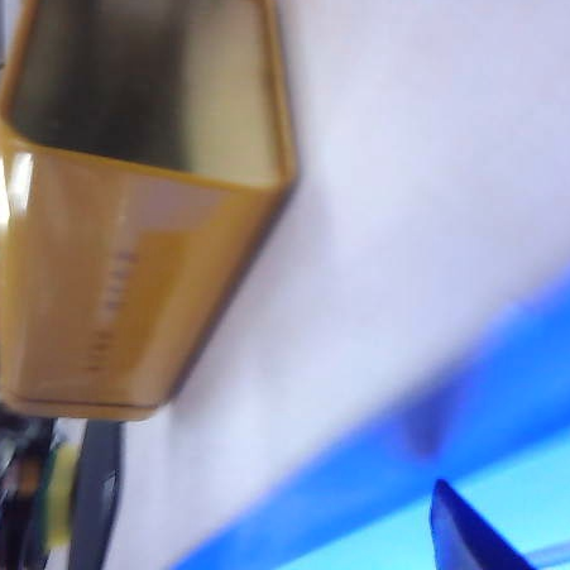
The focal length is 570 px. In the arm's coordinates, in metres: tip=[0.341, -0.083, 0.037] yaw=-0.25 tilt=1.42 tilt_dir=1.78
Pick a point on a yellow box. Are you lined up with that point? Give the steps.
Yellow box: pixel (144, 171)
Going straight down, the gripper lands at: (317, 498)
Error right in the picture ≈ 0.010 m, after correcting for the viewing angle (in raw pixels, the point is left of the landing spot)
Error up in the picture ≈ 0.054 m
Picture right, in the arm's axes = (cos(yaw), sin(yaw)) = (cos(-0.25), sin(-0.25)) = (0.969, -0.247)
Picture up, in the arm's axes = (-sin(yaw), cos(yaw)) = (0.247, 0.969)
Move = error right * picture right + error up * picture up = 0.010 * (0.969, -0.247) + 0.054 * (0.247, 0.969) = (0.023, 0.050) m
Target = tip + move = (0.341, -0.083) + (0.023, 0.050) = (0.364, -0.033) m
Length of the move = sqrt(0.023^2 + 0.050^2) = 0.055 m
Lined up (within 0.02 m)? 0.055 >= 0.02, so no
